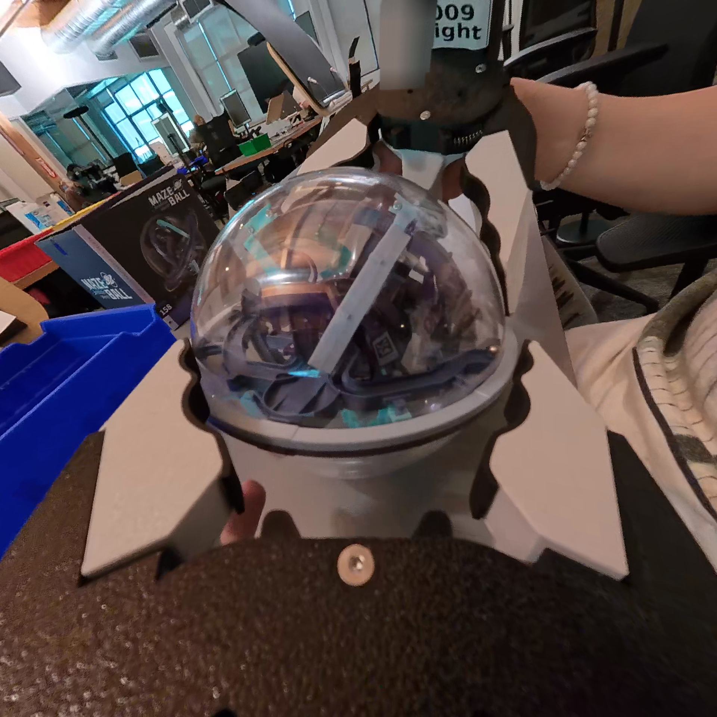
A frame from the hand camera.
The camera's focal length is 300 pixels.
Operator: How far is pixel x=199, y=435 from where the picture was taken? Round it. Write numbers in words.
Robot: eight centimetres
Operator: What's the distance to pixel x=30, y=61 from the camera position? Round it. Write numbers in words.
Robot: four hundred seventy-nine centimetres
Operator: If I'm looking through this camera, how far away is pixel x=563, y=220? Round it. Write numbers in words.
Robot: one hundred fifty-two centimetres
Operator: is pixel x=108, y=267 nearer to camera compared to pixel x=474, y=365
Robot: no
